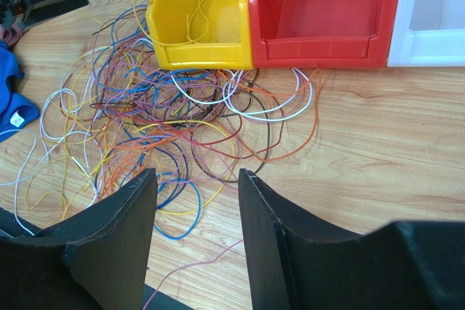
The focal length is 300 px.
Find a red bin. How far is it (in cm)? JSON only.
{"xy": [321, 16], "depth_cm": 32.9}
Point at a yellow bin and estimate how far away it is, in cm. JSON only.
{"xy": [202, 36], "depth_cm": 39.1}
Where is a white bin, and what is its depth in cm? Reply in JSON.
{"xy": [445, 30], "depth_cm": 23.1}
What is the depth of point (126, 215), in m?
0.09
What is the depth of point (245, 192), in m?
0.12
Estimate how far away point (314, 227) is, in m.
0.08
